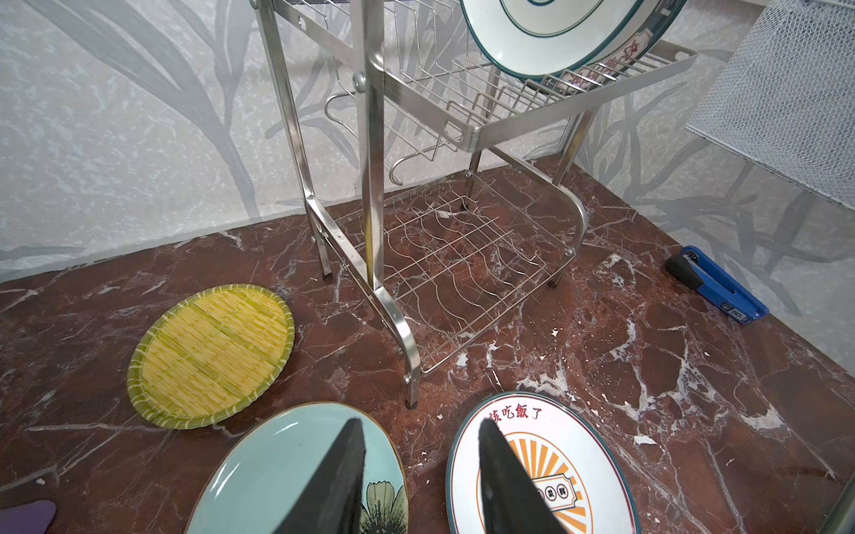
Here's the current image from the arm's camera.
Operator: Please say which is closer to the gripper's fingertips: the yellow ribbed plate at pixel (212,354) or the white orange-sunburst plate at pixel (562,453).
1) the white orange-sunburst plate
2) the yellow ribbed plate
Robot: 1) the white orange-sunburst plate
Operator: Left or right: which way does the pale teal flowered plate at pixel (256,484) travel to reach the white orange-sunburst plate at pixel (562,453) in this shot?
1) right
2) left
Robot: 1) right
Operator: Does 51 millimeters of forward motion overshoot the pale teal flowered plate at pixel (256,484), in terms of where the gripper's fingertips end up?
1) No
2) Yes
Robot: 1) No
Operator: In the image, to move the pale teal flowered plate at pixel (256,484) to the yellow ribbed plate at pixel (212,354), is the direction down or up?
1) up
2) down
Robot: 1) up
